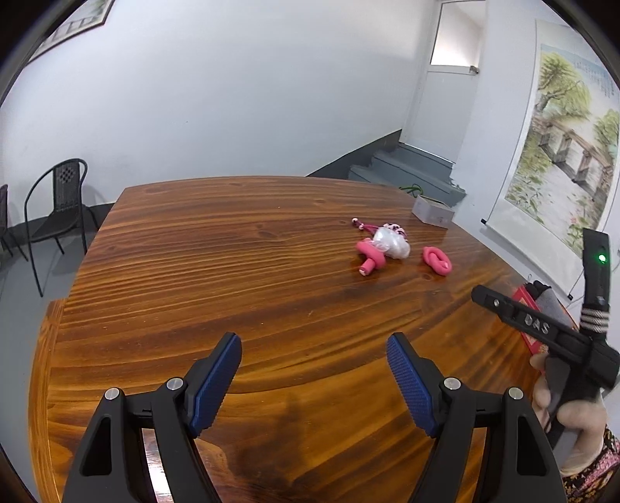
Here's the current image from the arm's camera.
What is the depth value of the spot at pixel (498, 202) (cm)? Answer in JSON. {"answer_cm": 115.3}
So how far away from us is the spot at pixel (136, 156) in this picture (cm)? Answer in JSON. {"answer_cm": 123.3}
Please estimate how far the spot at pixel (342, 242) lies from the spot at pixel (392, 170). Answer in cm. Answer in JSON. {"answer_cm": 172.7}
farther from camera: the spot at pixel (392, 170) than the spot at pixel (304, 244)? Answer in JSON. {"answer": true}
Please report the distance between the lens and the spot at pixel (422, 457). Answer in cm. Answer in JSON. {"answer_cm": 14.3}
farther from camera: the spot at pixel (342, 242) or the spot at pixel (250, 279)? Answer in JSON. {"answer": "spot at pixel (342, 242)"}
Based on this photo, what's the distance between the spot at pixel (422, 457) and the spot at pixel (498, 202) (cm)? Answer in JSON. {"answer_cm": 161.7}
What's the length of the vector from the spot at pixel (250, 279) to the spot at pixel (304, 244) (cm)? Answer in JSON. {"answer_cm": 12.4}
